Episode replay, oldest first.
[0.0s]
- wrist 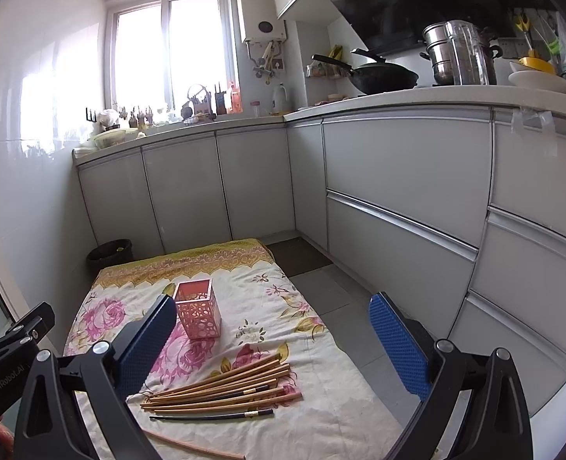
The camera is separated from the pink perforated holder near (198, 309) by 0.409 m.
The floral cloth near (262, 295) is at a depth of 0.560 m.
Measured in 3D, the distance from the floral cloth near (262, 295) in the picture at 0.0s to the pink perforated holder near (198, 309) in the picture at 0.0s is 0.186 m.
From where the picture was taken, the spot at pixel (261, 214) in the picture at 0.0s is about 1.405 m away.
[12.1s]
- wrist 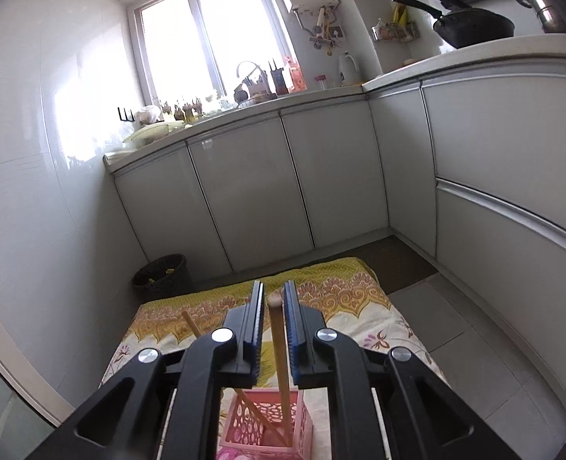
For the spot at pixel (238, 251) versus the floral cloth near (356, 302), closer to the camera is the floral cloth near (356, 302).
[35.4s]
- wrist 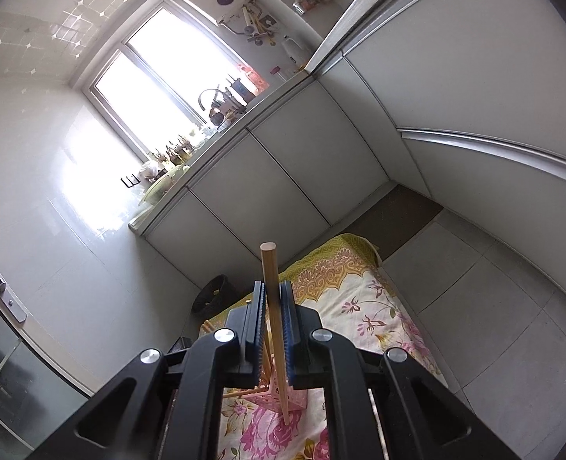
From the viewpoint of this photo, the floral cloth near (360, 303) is 0.446 m away.
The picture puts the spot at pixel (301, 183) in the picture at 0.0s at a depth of 1.294 m.
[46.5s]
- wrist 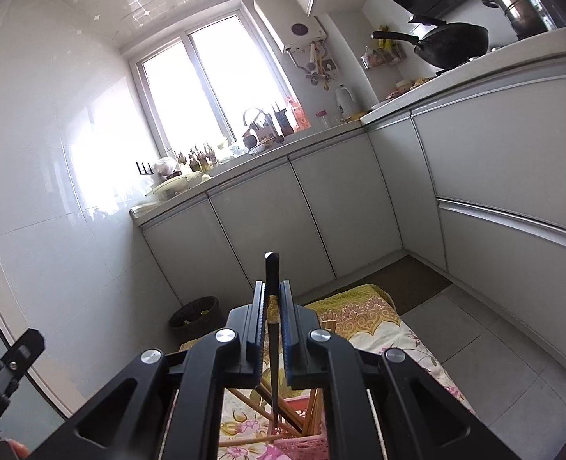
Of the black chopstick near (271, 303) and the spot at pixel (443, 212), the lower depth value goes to the black chopstick near (271, 303).
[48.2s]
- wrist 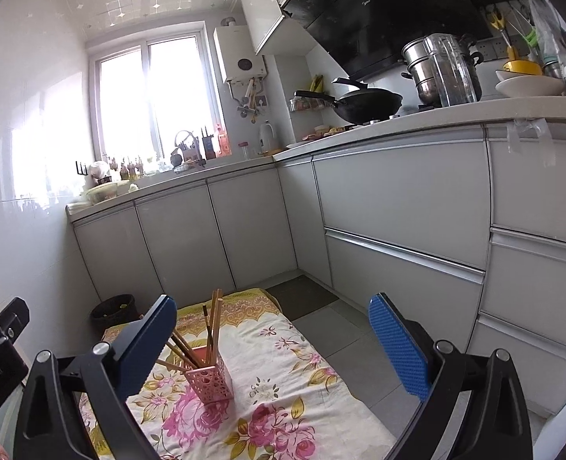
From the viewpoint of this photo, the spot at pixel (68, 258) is 0.799 m away.
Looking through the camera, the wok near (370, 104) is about 0.840 m away.
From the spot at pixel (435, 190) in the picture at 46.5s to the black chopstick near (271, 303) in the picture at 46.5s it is 0.819 m.
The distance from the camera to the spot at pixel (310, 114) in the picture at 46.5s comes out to 1.494 m.
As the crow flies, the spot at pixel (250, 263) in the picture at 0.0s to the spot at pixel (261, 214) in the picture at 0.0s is 0.729 m.
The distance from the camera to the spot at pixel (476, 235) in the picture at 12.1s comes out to 0.530 m.
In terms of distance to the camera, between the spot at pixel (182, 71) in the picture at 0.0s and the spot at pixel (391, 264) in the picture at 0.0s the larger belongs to the spot at pixel (182, 71) in the picture at 0.0s.
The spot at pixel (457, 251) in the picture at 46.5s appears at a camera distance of 0.698 m.
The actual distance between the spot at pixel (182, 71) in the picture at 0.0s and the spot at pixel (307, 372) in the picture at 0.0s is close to 2.051 m.
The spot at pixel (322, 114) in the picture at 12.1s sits 0.916 m from the camera.
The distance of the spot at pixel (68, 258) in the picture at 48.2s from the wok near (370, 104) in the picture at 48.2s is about 1.524 m.
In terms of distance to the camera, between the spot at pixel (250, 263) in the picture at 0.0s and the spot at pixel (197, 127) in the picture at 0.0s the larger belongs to the spot at pixel (197, 127) in the picture at 0.0s.
